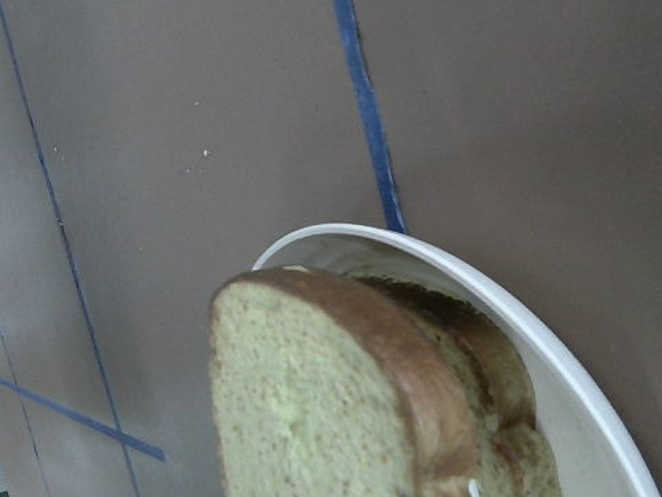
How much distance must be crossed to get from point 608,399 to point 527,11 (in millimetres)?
114

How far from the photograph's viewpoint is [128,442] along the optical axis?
0.566m

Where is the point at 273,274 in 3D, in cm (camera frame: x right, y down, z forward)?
(-1.6, 0.7, 18.3)

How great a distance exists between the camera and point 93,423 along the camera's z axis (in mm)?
639

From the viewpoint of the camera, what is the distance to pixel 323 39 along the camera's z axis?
0.780ft

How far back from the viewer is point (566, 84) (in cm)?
16.7

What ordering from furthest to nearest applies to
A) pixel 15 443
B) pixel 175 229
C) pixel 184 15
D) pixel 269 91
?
pixel 15 443 → pixel 175 229 → pixel 184 15 → pixel 269 91

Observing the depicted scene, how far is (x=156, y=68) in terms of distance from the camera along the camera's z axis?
13.61 inches

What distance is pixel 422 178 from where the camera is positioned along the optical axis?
0.218 meters

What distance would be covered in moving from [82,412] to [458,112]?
581 mm

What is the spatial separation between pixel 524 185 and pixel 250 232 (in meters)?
0.164

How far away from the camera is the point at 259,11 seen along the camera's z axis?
0.861 feet

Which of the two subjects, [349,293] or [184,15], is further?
[184,15]

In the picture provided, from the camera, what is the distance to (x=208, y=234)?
35.2cm

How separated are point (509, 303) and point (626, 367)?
0.123 feet

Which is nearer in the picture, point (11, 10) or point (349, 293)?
point (349, 293)

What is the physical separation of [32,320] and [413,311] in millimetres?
639

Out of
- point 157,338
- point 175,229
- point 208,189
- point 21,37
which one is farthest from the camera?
point 21,37

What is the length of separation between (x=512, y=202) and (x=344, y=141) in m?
0.078

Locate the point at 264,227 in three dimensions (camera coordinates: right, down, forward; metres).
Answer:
(-0.032, -0.010, 0.306)

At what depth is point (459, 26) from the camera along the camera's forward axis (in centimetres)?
18.8

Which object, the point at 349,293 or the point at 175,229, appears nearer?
the point at 349,293

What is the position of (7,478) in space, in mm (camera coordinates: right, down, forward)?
(-554, 394, 1153)
